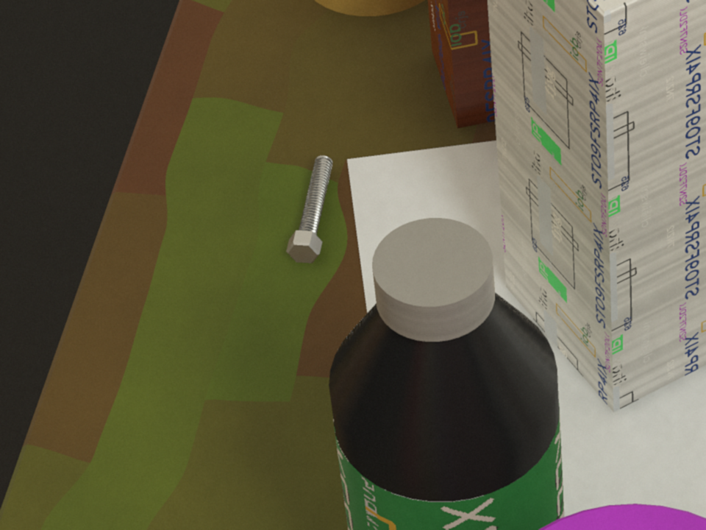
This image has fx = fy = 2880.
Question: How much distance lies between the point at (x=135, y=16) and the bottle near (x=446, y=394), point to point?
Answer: That's roughly 66.1 inches.

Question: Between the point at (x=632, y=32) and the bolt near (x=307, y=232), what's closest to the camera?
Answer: The point at (x=632, y=32) is nearer the lens.

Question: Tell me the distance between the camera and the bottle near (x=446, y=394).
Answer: 28.3 inches or so.

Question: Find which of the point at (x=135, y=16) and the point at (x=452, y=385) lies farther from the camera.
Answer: The point at (x=135, y=16) is the more distant one.

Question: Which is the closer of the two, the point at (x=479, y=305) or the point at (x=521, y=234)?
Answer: The point at (x=479, y=305) is nearer the lens.

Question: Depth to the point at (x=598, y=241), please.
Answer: About 32.1 inches from the camera.

